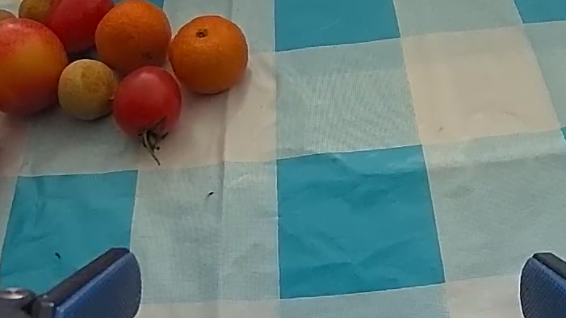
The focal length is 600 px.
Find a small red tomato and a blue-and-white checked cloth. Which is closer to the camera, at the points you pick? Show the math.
Small red tomato: pixel (149, 98), depth ≈ 23.0 cm
Blue-and-white checked cloth: pixel (499, 61), depth ≈ 25.3 cm
Comparison: 23.0 < 25.3
Answer: small red tomato
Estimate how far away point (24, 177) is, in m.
0.233
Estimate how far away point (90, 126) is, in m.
0.247
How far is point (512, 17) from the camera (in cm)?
26.7
